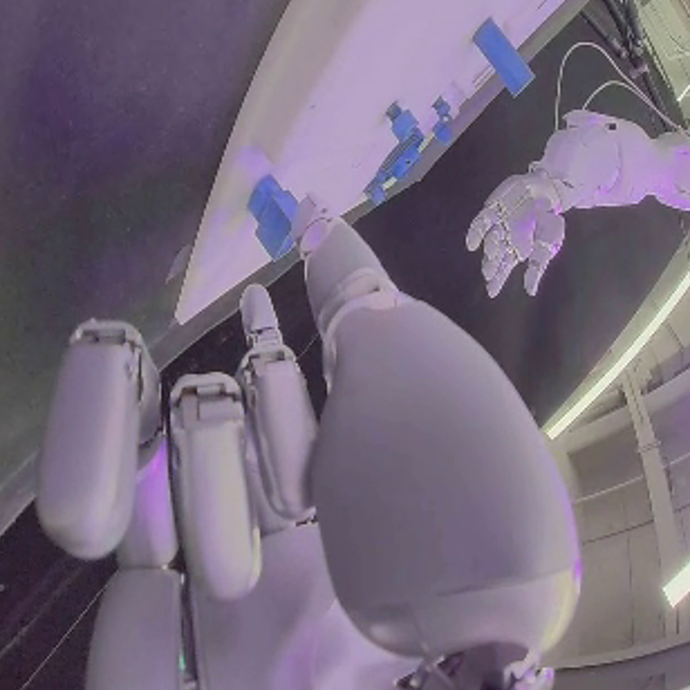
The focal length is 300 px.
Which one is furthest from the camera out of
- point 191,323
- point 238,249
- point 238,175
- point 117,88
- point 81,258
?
point 191,323

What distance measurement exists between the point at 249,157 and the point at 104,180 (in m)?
0.054

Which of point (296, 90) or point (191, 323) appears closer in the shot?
point (296, 90)

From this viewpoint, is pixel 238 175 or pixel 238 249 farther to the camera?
pixel 238 249

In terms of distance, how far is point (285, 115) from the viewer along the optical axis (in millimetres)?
88

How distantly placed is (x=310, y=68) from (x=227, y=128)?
0.034m

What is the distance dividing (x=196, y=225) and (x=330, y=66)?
3.10 inches

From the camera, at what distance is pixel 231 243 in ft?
0.502

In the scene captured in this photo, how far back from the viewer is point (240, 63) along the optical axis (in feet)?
0.235

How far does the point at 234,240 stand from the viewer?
0.152 m

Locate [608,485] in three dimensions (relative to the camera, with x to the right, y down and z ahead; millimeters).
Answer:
(2468, 1061, 2091)

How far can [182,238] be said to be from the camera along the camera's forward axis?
119mm

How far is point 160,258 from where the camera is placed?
11.4cm

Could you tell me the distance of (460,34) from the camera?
11.6 cm

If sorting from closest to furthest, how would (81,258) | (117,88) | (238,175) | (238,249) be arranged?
(117,88)
(81,258)
(238,175)
(238,249)

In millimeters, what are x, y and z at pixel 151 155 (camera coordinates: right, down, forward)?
(-57, -44, 72)

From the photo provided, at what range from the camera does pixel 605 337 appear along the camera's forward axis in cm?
112.4

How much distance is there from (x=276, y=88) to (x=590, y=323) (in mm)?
1524

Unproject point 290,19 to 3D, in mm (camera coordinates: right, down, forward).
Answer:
(-16, -75, 67)

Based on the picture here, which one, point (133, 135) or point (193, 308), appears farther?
point (193, 308)

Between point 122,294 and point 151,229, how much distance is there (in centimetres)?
3.0

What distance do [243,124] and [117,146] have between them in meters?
0.044

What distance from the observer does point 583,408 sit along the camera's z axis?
215.6cm
